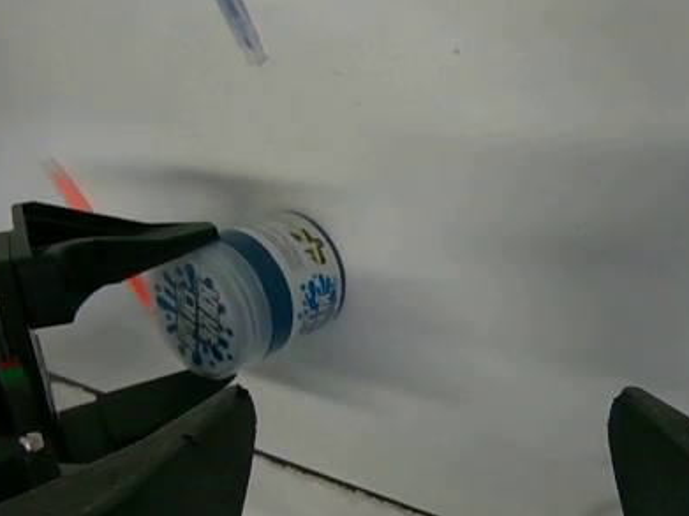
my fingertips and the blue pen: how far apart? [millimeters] 253
